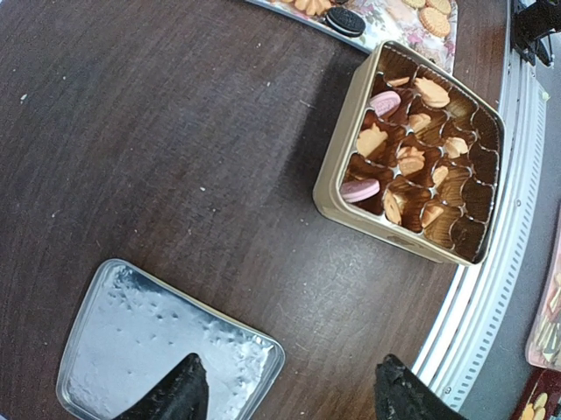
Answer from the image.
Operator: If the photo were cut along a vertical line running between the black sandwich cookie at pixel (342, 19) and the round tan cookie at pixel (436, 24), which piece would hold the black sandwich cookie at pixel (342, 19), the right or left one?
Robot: left
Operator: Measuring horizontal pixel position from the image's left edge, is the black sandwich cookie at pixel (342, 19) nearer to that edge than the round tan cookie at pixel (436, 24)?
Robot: yes
